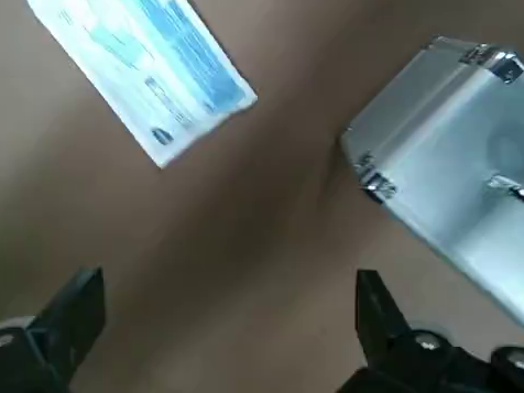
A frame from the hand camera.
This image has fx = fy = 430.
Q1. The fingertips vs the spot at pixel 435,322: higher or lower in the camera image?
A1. higher

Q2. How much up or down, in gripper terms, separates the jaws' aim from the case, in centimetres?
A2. 1.9 up

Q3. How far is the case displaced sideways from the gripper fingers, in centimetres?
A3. 17.5 to the right

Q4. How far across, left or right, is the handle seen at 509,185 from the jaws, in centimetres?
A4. 20.5 to the right

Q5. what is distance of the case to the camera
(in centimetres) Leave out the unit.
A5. 33.6

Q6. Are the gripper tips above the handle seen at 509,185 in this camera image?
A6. no

